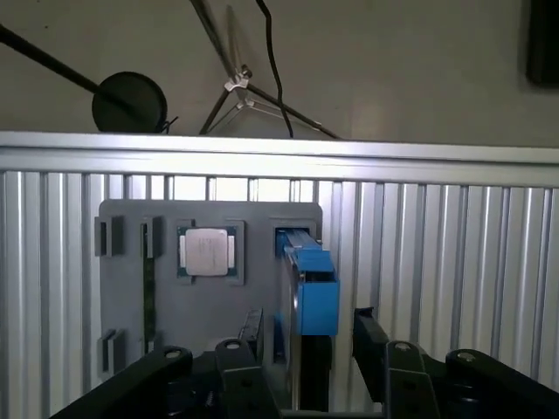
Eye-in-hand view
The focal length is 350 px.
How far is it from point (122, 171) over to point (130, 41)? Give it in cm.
98.5 cm

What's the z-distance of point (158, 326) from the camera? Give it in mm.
315 mm

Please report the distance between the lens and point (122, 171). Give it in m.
0.325 m

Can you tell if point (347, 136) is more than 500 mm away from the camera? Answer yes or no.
yes

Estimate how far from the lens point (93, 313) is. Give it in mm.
321 mm

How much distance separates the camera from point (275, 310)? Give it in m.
0.314 m

